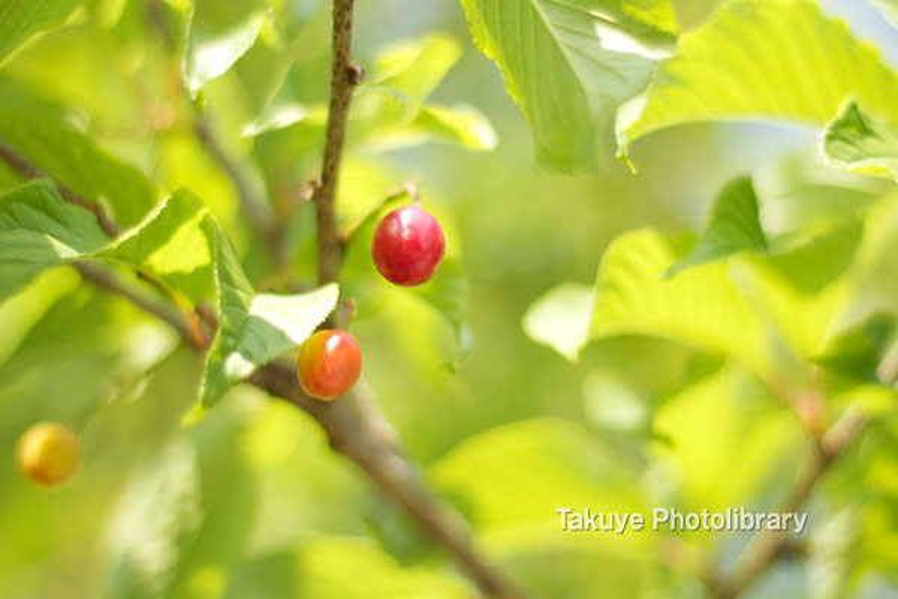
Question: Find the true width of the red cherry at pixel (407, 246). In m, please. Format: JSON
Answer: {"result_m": 0.011}

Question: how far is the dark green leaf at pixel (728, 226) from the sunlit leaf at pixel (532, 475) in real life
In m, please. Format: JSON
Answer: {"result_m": 0.082}

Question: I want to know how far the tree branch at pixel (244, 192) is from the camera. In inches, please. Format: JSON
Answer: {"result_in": 11.4}

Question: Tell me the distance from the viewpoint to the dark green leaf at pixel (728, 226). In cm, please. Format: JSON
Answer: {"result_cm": 20.6}

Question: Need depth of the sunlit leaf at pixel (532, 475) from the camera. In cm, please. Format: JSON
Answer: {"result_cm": 27.0}

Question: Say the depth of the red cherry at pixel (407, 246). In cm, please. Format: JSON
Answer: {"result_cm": 20.1}

